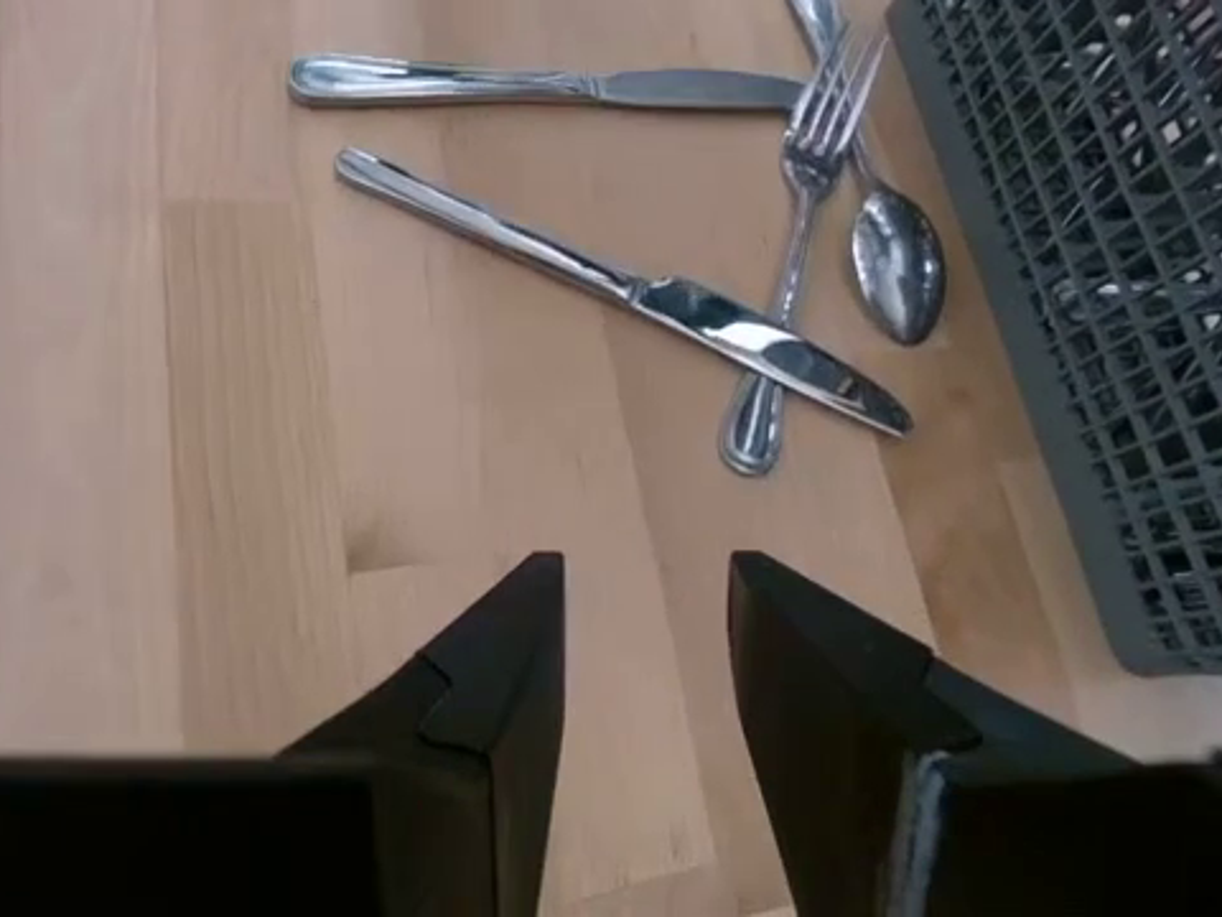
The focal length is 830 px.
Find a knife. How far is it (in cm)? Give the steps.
Pixel: (731, 329)
Endpoints: (344, 150), (906, 413)
Size in pixels = √((906 − 344)² + (413 − 150)²) = 620 px
Physical size ≈ 22.3 cm
Distance = focal length × physical size ÷ size in pixels = 830 × 22.3 ÷ 620 = 29.9 cm
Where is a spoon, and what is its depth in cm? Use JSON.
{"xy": [899, 271], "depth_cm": 32.1}
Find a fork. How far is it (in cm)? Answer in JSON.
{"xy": [826, 113], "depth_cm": 34.7}
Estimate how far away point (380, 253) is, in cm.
28.1
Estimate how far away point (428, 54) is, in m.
0.314
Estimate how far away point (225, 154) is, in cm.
28.0
